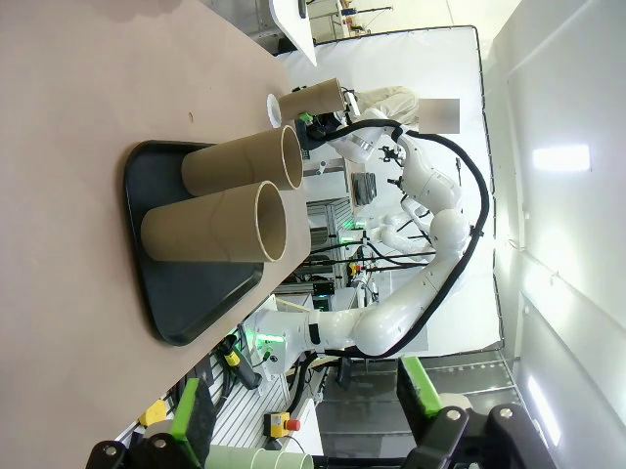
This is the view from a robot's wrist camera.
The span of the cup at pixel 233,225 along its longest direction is 17.0 centimetres.
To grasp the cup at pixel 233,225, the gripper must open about 7.1 centimetres.
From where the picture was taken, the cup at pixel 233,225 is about 33.8 centimetres away.
